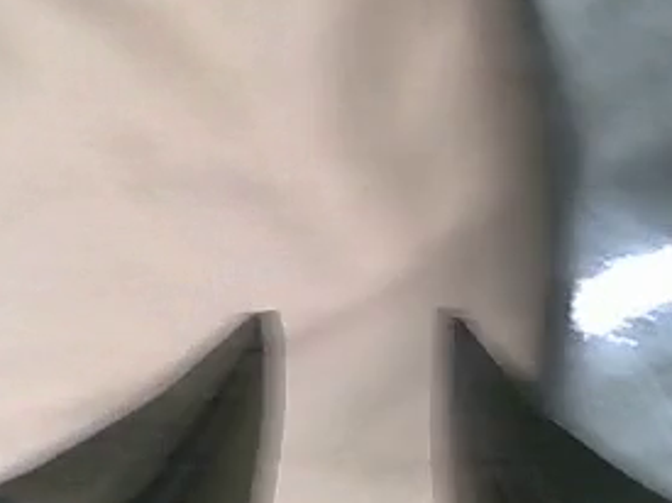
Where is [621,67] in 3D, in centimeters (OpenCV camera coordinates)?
(4.9, -3.2, 16.1)

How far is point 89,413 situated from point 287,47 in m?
0.131

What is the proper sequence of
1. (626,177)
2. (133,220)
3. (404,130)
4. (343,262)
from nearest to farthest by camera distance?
(626,177)
(404,130)
(343,262)
(133,220)

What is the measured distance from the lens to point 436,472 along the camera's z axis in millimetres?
216

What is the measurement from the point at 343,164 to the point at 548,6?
0.182ft

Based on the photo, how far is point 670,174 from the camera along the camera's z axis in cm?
16.3

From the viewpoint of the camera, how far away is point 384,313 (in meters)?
0.207

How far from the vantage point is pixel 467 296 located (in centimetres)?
19.5

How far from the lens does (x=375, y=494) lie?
228 millimetres

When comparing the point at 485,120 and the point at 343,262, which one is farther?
the point at 343,262

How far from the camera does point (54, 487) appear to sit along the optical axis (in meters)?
0.084

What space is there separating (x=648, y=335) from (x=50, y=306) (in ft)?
0.536

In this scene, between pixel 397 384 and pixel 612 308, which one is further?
pixel 397 384

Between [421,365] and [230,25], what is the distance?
8.3cm

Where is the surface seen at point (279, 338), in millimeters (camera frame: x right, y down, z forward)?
(-13, 20, 226)

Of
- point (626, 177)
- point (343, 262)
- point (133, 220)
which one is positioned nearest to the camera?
point (626, 177)

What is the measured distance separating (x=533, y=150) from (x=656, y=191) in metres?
0.023

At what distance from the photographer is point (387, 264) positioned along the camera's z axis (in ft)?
0.664

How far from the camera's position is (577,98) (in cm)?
16.7

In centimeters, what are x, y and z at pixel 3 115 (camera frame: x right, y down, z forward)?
(-8.5, -3.5, 24.9)

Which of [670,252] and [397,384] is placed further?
[397,384]

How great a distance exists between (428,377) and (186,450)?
0.120 meters

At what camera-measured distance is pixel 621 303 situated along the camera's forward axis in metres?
0.177
